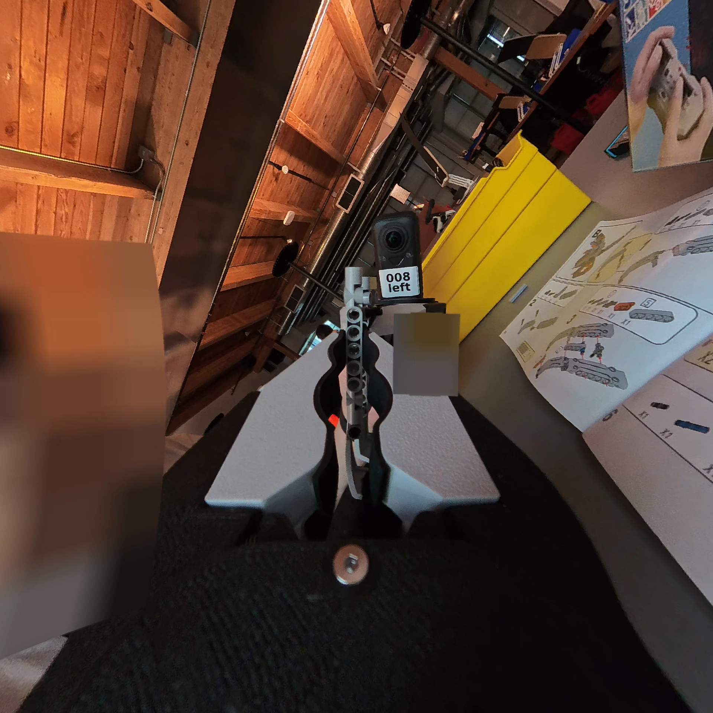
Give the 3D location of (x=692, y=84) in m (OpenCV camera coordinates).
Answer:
(0.144, -0.117, 0.128)

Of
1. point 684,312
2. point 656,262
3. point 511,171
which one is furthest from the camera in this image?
point 511,171

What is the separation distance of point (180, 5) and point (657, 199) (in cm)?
367.6

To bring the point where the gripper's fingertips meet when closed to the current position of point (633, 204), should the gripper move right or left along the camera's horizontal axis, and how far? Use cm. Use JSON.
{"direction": "right", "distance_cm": 21.6}

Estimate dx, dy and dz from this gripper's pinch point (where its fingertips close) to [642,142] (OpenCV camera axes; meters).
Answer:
(0.166, -0.109, 0.018)

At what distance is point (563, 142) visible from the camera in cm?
334.8

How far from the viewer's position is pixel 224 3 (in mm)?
2240

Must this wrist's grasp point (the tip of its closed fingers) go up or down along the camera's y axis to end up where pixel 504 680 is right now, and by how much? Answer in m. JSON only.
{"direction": "down", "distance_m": 0.055}

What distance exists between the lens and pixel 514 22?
4989 mm

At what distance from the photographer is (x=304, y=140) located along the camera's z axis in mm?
4983

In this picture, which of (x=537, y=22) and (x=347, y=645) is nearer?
(x=347, y=645)

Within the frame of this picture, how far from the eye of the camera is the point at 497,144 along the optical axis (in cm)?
498.9

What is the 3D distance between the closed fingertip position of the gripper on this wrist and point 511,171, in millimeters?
282

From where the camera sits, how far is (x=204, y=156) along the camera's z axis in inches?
106.30

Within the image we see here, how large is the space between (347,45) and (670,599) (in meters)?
6.104

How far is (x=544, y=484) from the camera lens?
0.067 meters

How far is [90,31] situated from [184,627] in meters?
3.450

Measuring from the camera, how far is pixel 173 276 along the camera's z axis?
3270mm

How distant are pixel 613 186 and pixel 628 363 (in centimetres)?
25.0

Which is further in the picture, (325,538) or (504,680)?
(325,538)

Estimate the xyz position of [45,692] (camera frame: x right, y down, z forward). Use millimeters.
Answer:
(-43, 46, 41)

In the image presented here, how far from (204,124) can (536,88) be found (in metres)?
3.176

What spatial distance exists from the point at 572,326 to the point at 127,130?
371.5cm

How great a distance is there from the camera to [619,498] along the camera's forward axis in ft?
0.373

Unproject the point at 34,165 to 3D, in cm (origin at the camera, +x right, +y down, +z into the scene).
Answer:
(-216.5, -128.5, 201.3)

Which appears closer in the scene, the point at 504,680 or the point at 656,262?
the point at 504,680

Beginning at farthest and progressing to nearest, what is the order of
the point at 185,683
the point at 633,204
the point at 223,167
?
the point at 223,167 > the point at 633,204 > the point at 185,683
